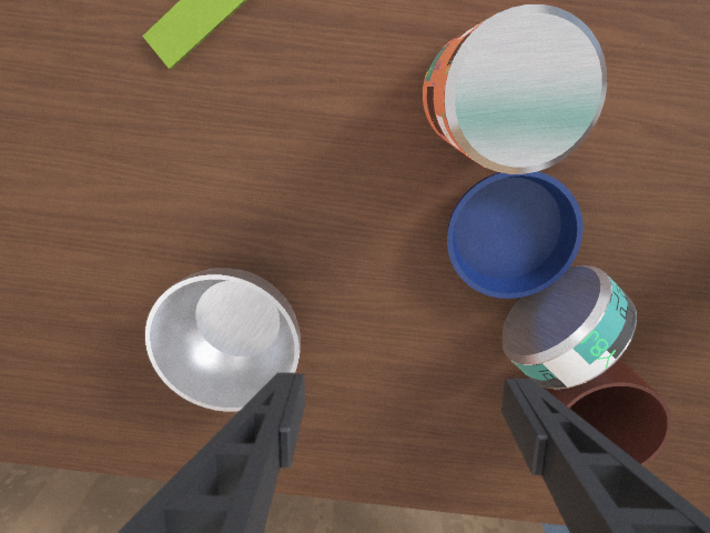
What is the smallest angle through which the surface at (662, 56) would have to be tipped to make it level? 0 deg
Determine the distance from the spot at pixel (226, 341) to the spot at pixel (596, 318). 10.6 inches
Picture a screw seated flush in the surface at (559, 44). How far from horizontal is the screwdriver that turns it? 90 deg
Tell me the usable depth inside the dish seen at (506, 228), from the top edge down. 0.7 inches
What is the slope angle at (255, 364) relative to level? 50 deg
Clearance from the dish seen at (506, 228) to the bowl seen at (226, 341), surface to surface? 4.6 inches
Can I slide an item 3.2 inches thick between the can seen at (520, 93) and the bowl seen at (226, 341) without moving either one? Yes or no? yes
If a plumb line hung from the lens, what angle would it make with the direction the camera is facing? 20 deg
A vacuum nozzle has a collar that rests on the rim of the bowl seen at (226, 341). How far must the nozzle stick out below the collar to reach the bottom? 1.7 inches
